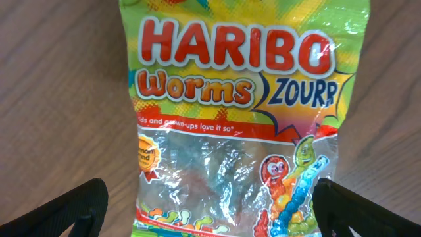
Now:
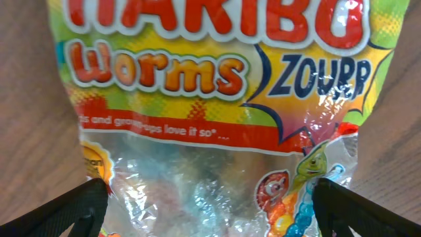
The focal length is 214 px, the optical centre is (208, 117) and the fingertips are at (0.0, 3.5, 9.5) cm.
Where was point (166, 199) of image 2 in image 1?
[197, 179]
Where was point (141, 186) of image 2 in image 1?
[178, 170]
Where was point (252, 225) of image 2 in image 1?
[259, 197]
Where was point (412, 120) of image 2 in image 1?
[380, 124]
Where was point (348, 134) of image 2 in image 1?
[330, 135]
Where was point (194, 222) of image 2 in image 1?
[217, 195]
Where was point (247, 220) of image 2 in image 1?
[254, 191]
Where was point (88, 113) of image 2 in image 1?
[147, 116]
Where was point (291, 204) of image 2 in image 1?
[290, 187]
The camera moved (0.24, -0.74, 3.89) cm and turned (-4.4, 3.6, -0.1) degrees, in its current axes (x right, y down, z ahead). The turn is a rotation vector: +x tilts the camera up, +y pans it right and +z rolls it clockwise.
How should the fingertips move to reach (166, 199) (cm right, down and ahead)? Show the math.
Match in image 1: (197, 179)
Lens distortion: small
Corrected for the turn = (197, 179) rotated by (4.4, -3.6, 0.1) degrees = (184, 162)
Disparity in y = 162 - 199 = -37 px
Pixels from centre = 162 - 117 = 45 px
Depth = (focal length × move down - pixels from centre × move ahead) / disparity = (214 × (-0.74) - 45 × 3.89) / (-37) = (-158.36 - 175.05) / (-37) = -333.41 / (-37) = 9.0 cm
Right of the camera = (x - centre x) × depth / focal length = (166 - 208) × 9.0 / 214 = -1.8 cm
Down from the camera = (y - centre y) × depth / focal length = (199 - 117) × 9.0 / 214 = 3.4 cm
From the fingertips = (right, down, depth) - fingertips = (-1.8, 3.4, 9.0) - (0.0, 3.5, 9.5) = (-1.8, -0.1, -0.5) cm
If I closed now, would that point be between the fingertips? yes
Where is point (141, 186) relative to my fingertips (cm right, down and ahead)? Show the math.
Match in image 1: (178, 170)
Lens distortion: small
Corrected for the turn = (178, 170) rotated by (4.4, -3.6, 0.1) degrees = (165, 153)
Disparity in y = 153 - 186 = -33 px
Pixels from centre = 153 - 117 = 36 px
Depth = (focal length × move down - pixels from centre × move ahead) / disparity = (214 × (-0.74) - 36 × 3.89) / (-33) = (-158.36 - 140.04) / (-33) = -298.4 / (-33) = 9.0 cm
Right of the camera = (x - centre x) × depth / focal length = (141 - 208) × 9.0 / 214 = -2.8 cm
Down from the camera = (y - centre y) × depth / focal length = (186 - 117) × 9.0 / 214 = 2.9 cm
From the fingertips = (right, down, depth) - fingertips = (-2.8, 2.9, 9.0) - (0.0, 3.5, 9.5) = (-2.8, -0.6, -0.5) cm
If I closed now, would that point be between the fingertips? maybe
